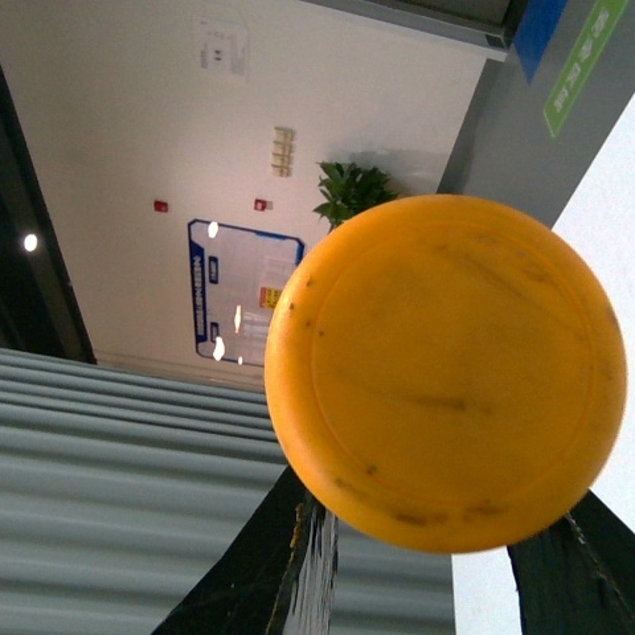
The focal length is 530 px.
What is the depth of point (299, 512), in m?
0.072
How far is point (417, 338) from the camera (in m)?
0.065
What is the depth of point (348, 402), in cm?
6.3
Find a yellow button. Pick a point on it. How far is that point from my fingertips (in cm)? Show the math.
Where the fingertips would meet: pixel (406, 442), depth ≈ 10.0 cm
Yellow button: pixel (445, 372), depth ≈ 6.5 cm
Forward = object depth − fingertip depth = 6.5 − 10.0 = -3.5 cm
Right of the fingertips ≈ 0.2 cm
Down from the fingertips ≈ -1.7 cm
Total distance = √(forward² + right² + down²) = √((-3.5)² + 0.2² + (-1.7)²) = 3.9 cm
